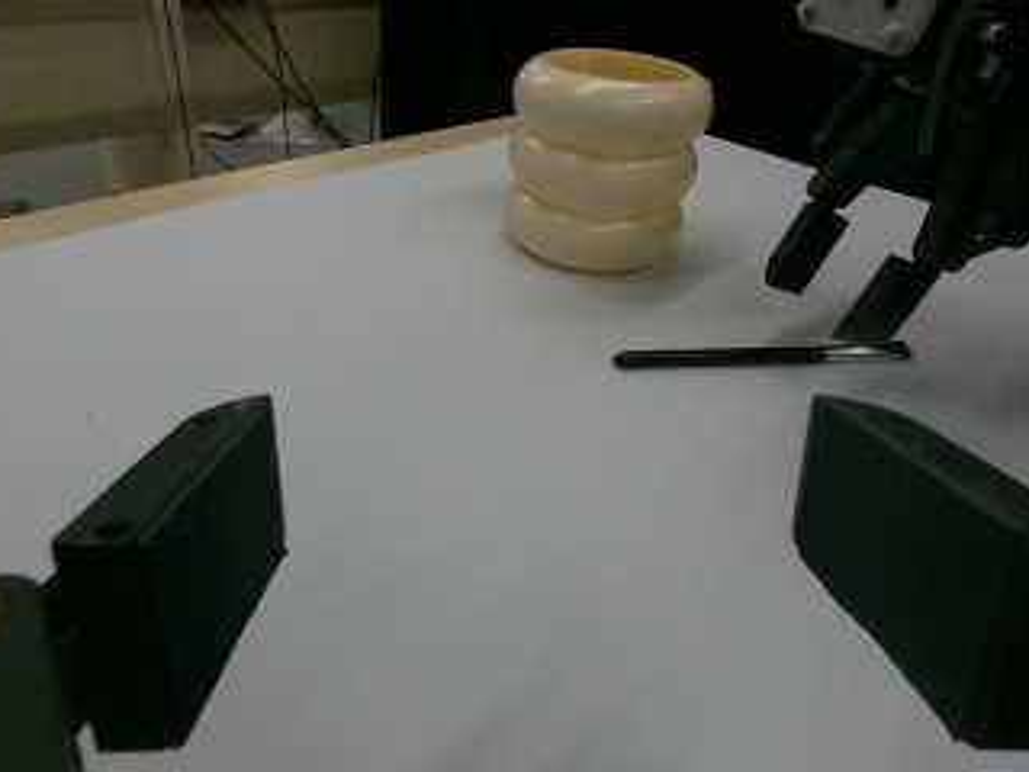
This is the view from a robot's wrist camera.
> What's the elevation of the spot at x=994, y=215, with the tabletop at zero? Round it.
4 inches.
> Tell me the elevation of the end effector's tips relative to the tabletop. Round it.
4 inches.
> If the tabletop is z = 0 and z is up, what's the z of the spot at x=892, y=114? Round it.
4 inches.
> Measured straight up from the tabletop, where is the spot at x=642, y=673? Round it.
0 inches.
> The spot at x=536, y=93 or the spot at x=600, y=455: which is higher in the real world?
The spot at x=536, y=93.
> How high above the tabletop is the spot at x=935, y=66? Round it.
5 inches.
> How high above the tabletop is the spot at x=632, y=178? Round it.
2 inches.
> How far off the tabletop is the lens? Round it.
7 inches.
